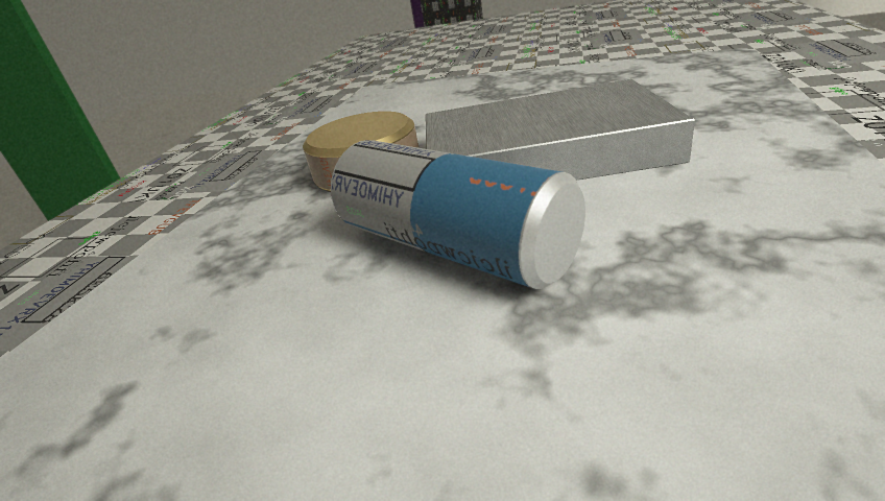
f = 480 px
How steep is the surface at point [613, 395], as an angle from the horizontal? 0 deg
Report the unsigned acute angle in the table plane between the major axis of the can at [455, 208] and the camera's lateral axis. 40 deg
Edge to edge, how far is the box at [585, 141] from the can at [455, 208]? 0.4 inches
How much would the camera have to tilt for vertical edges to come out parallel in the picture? 32 deg
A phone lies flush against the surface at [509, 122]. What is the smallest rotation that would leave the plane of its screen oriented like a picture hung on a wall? 90 deg
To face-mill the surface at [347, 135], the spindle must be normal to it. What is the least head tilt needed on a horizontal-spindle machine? 90 deg
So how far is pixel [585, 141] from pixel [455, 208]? 4.9 inches
